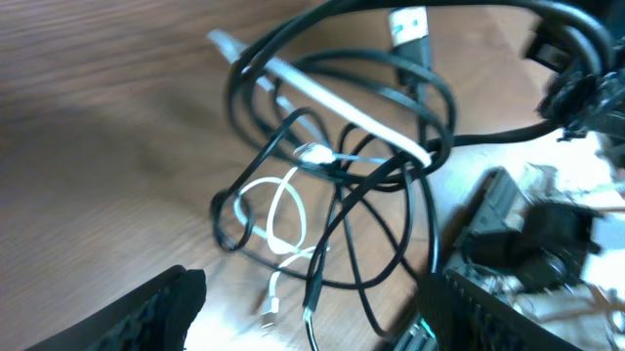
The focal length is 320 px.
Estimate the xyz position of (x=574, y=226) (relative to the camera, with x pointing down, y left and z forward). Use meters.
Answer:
(0.055, -0.278, 0.337)

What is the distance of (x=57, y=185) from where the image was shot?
263mm

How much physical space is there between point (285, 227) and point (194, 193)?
0.336 feet

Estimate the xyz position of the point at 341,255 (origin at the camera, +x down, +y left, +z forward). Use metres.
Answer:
(0.095, -0.031, 0.375)

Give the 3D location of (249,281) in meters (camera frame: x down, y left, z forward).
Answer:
(0.106, 0.066, 0.317)

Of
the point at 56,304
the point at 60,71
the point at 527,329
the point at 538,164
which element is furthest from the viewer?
the point at 538,164

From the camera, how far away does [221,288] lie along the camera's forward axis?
302 mm

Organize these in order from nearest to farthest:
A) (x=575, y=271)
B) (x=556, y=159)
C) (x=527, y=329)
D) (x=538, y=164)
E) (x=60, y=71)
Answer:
1. (x=527, y=329)
2. (x=60, y=71)
3. (x=575, y=271)
4. (x=538, y=164)
5. (x=556, y=159)

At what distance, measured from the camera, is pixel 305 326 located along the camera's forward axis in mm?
331

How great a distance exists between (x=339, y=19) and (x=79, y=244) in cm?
44.2

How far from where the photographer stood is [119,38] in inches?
12.61

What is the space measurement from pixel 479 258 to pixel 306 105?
1.021 ft

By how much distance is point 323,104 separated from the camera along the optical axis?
405 mm

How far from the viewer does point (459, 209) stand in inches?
19.76

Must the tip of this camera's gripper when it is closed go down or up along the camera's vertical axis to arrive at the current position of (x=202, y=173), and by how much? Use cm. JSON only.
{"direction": "up", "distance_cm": 3.6}

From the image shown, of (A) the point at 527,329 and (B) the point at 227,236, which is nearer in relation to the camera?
(A) the point at 527,329

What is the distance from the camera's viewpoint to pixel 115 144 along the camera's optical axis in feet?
0.96

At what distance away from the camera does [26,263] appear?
0.790 ft

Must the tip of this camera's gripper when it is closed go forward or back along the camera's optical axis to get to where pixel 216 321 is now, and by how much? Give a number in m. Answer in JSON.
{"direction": "forward", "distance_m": 0.197}

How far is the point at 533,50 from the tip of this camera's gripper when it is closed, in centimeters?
19.4

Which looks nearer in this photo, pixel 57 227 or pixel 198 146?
pixel 57 227

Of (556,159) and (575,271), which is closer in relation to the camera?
(575,271)

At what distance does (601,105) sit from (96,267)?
1.177 feet

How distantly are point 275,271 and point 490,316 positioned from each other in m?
0.28

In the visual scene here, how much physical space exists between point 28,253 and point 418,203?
1.415ft

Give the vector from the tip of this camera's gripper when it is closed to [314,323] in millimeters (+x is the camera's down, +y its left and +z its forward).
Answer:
(124, 0, 242)

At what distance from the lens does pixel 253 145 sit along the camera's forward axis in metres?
0.33
